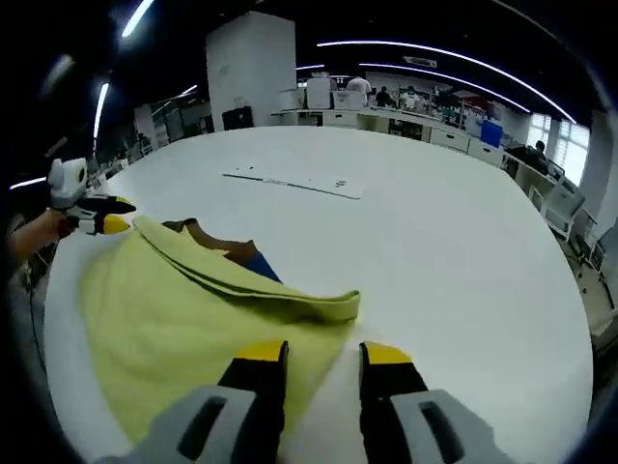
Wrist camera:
1. Give me the depth of the yellow garment at pixel (183, 319). Report lengths in cm.
13.0 cm.
2. Compute the depth of the flat white strip at pixel (294, 182) in camera coordinates. Report lengths in cm.
31.8 cm.
3. What is the distance between the camera and point (238, 81), in cm?
186.2 cm.
4. In this picture, how far from the camera is point (352, 410), in cm?
9.1 cm.
5. Which is the closer of the two, point (401, 125) or point (482, 302)?
Point (482, 302).
